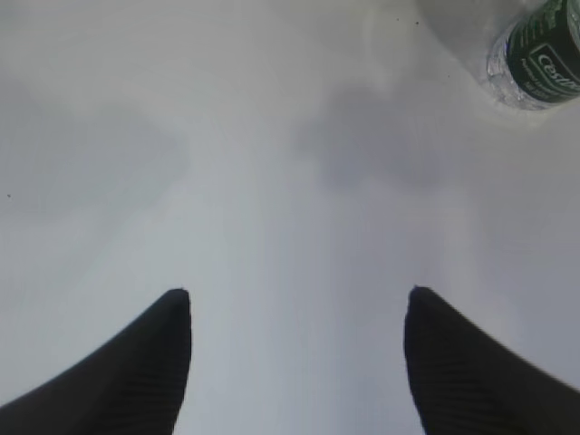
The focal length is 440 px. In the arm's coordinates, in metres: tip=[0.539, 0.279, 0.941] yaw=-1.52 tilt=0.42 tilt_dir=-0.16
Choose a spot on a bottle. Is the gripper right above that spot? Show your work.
Bottle: pixel (535, 59)
Spot straight below the gripper: (271, 262)
Offset right in the image ≈ 0.142 m
Offset up in the image ≈ 0.117 m
Image right, in the arm's axes = (cos(yaw), sin(yaw)) = (cos(-1.52), sin(-1.52)) = (0.051, -0.999)
Image up, in the arm's axes = (-sin(yaw), cos(yaw)) = (0.999, 0.051)
Move = offset right × image right + offset up × image up = 0.142 × (0.051, -0.999) + 0.117 × (0.999, 0.051) = (0.124, -0.136) m
Goal = tip + move = (0.539, 0.279) + (0.124, -0.136) = (0.663, 0.143) m
Distance to move = √(0.124² + (-0.136)²) = 0.184 m
Lined up (within 0.02 m)? 0.184 ≥ 0.02, so no
